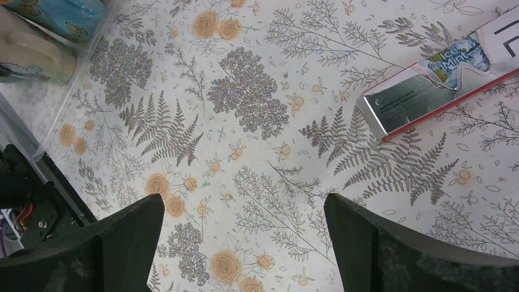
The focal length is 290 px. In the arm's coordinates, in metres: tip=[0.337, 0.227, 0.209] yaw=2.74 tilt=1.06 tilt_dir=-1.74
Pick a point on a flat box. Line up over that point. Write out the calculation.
Flat box: pixel (440, 77)
Going straight down, the gripper lands at: (310, 201)
Gap right in the picture ≈ 0.126 m
Gap up in the picture ≈ 0.107 m
Picture right, in the arm's axes = (cos(yaw), sin(yaw)) = (cos(2.74), sin(2.74)) = (-0.920, 0.391)
Picture up, in the arm's axes = (-sin(yaw), cos(yaw)) = (-0.391, -0.920)
Move = gap right × picture right + gap up × picture up = 0.126 × (-0.920, 0.391) + 0.107 × (-0.391, -0.920) = (-0.158, -0.049) m
New position = tip + move = (0.337, 0.227) + (-0.158, -0.049) = (0.179, 0.178) m
Distance to move = √((-0.158)² + (-0.049)²) = 0.165 m
Lined up already (within 0.02 m)? 0.165 ≥ 0.02, so no
